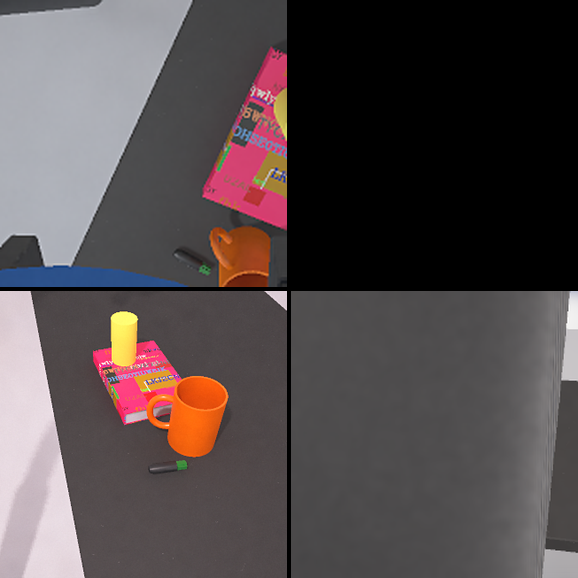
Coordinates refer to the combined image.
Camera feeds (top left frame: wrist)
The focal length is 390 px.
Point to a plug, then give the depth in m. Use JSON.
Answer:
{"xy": [191, 261], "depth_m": 0.512}

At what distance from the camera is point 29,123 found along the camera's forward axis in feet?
4.873

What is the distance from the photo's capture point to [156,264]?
53.9cm

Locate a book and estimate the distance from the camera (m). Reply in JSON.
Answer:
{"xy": [264, 153], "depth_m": 0.435}

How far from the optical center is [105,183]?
151.2 cm

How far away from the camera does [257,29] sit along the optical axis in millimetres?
418

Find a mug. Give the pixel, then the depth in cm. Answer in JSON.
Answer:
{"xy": [243, 259], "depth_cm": 43.0}
